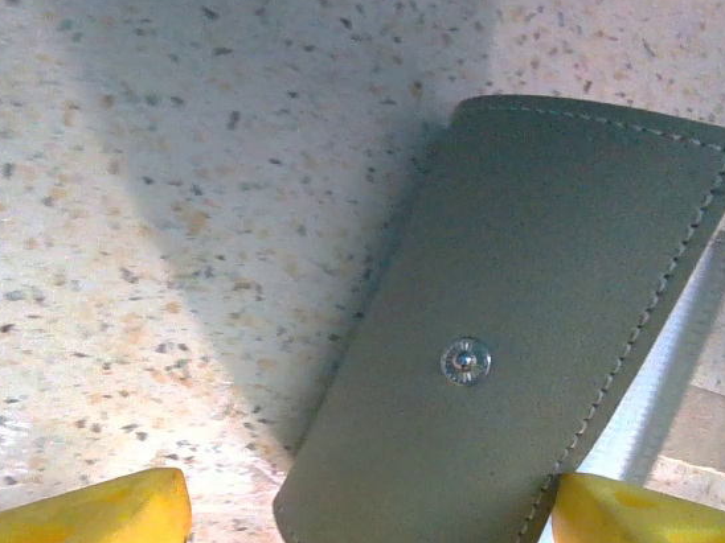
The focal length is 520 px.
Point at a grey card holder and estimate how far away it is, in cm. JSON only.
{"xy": [565, 216], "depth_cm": 8.9}
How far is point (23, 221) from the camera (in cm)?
10.3
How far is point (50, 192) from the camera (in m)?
0.104
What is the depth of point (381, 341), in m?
0.110
